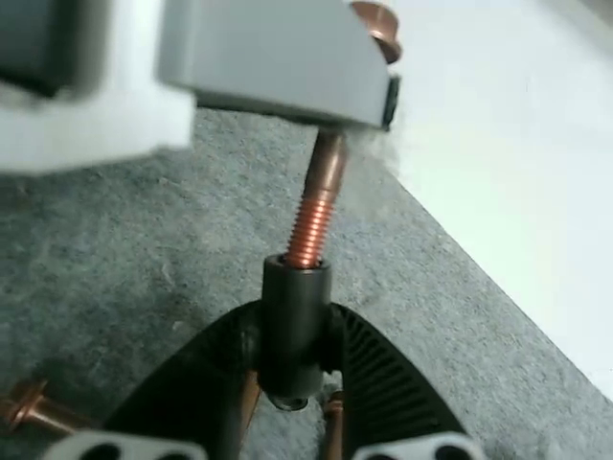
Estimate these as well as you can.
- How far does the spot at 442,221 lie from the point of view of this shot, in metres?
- about 0.46 m
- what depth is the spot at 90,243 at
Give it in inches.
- about 8 in
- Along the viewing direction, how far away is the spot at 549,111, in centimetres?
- about 39 cm
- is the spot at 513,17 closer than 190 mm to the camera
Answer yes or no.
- no
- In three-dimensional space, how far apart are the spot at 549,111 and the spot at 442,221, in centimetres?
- about 14 cm
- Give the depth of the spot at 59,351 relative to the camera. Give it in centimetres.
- about 18 cm
